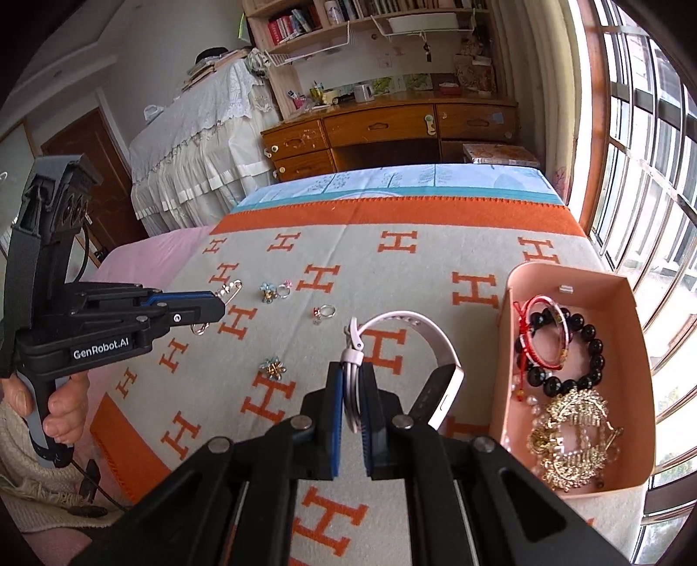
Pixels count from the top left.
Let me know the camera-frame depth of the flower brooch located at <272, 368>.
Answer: 9.2 inches
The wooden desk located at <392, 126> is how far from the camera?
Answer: 36.6 inches
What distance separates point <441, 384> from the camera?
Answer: 4.8 inches
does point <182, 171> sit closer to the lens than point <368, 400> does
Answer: no
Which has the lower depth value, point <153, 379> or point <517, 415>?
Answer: point <517, 415>
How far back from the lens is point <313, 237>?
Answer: 14.7 inches
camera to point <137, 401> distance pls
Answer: 9.8 inches
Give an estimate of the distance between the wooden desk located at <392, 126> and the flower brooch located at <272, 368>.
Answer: 42.4 inches
